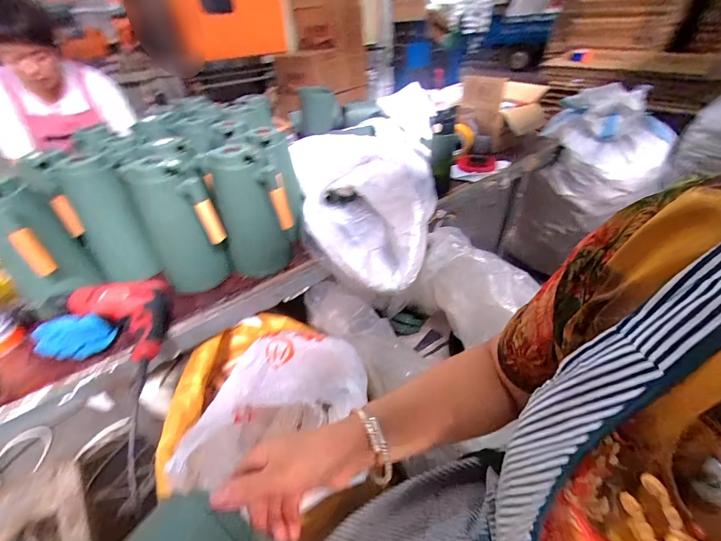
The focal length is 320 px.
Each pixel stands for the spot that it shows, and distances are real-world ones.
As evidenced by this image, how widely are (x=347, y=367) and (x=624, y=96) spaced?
1380 mm

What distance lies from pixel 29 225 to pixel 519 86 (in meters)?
1.451

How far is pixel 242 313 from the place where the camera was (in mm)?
672

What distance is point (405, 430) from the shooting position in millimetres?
319

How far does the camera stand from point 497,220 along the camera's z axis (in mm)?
2029

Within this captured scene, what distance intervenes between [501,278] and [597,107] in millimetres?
923

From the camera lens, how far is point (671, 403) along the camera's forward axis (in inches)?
6.90

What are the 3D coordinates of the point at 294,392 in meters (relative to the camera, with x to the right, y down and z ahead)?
(-0.120, 0.223, 0.588)

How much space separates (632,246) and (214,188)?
2.010 feet

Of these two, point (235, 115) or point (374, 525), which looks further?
point (235, 115)

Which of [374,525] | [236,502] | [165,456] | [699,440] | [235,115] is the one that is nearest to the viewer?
[699,440]

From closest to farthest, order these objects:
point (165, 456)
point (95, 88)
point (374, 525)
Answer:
point (374, 525) < point (165, 456) < point (95, 88)

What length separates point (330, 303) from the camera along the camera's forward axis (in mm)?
827

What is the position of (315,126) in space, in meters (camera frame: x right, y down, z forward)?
(-0.204, -0.644, 1.445)

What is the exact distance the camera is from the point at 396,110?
1.287m

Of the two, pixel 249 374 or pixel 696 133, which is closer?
pixel 249 374

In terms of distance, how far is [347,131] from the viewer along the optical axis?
1.124 metres

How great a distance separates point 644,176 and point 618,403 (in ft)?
4.372

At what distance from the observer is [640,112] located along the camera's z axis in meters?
1.122

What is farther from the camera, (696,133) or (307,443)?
(696,133)

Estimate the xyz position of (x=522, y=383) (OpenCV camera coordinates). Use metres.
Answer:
(0.164, 0.114, 0.326)

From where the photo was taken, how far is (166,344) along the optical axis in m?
0.589

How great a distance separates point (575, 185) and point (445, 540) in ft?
4.243
